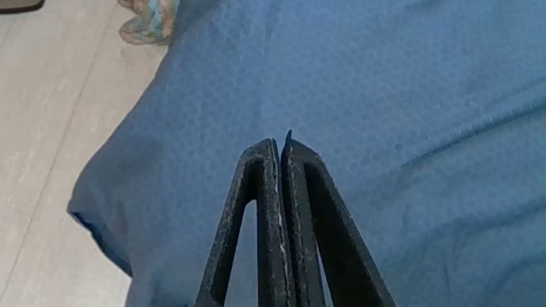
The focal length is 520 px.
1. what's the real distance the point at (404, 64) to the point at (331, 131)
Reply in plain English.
2.7 inches or so.
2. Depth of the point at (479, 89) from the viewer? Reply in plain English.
It's 13.9 inches away.
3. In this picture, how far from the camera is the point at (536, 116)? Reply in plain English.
Depth: 13.9 inches.
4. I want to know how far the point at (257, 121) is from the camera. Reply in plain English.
13.0 inches, roughly.
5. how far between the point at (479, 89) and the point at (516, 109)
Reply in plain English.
Just about 1.0 inches.
